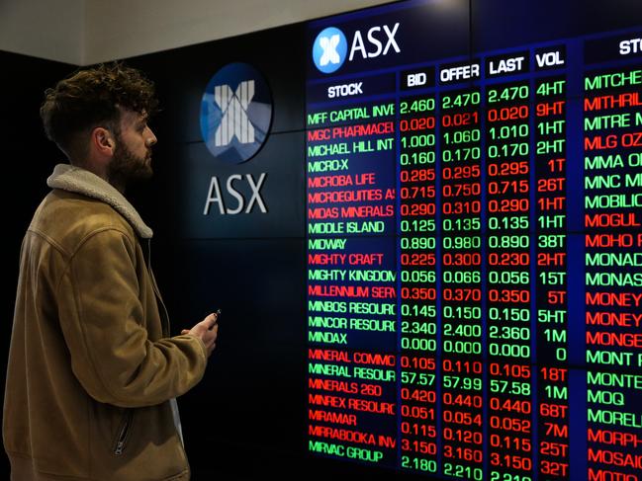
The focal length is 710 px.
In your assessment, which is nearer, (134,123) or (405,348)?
(134,123)

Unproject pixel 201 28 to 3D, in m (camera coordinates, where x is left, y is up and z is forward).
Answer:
(0.62, 1.11, 3.71)

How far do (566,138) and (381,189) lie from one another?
776 millimetres

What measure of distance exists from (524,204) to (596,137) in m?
0.34

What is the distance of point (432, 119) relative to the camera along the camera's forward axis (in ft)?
9.34

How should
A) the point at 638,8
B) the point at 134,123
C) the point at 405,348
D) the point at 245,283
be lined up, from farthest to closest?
1. the point at 245,283
2. the point at 405,348
3. the point at 638,8
4. the point at 134,123

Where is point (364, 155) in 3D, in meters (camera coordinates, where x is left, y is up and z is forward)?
(-0.18, 0.36, 3.02)

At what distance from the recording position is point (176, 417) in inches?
65.9

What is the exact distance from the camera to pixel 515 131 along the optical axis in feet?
8.69

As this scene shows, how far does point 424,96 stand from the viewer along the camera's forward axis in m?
2.88

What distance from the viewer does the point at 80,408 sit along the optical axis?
151 cm

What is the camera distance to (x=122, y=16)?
4078 millimetres

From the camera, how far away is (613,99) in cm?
245

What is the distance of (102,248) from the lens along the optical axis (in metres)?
1.46

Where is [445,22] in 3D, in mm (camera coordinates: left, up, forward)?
(-497, 872, 2836)

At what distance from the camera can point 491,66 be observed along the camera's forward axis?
2.72 meters

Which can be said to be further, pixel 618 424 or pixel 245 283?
pixel 245 283

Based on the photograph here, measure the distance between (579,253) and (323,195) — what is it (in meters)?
1.13

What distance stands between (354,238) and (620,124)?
1146mm

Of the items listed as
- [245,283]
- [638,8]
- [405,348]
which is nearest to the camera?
[638,8]

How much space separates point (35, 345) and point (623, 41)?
2094 millimetres

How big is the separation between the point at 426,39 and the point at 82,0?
2382mm
